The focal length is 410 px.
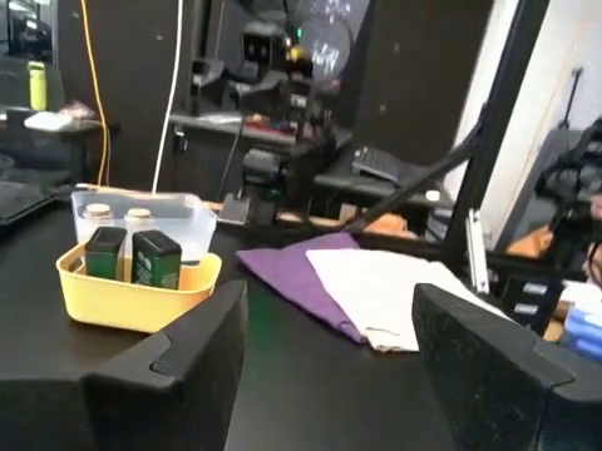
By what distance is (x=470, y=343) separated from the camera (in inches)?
3.06

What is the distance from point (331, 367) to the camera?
411 mm

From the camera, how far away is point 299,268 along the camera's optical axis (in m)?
0.61

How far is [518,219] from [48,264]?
170.9 centimetres

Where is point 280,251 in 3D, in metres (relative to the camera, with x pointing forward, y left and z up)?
(0.660, 0.035, -0.042)

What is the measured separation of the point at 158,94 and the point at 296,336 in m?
1.92

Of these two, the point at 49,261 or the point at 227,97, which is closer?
the point at 49,261

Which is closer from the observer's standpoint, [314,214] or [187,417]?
[187,417]

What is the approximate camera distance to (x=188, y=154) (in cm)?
111.4

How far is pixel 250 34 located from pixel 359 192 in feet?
2.04

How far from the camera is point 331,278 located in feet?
1.93

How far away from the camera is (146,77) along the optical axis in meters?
2.05

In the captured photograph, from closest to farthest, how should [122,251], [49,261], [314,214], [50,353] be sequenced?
[50,353] < [122,251] < [49,261] < [314,214]

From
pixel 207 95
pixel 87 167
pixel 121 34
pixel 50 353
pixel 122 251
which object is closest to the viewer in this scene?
pixel 50 353

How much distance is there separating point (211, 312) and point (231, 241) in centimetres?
60.8

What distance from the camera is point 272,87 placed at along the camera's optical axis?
0.54 metres

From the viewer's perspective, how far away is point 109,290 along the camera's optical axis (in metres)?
0.38

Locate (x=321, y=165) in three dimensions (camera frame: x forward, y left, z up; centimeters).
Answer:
(119.1, -5.8, 17.3)

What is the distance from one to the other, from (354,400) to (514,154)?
2422mm

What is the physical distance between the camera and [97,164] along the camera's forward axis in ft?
7.38

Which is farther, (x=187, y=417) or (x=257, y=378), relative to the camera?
(x=257, y=378)

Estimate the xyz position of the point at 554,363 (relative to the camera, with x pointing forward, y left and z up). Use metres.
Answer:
(0.063, -0.039, -0.021)

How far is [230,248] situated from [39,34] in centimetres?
308.6
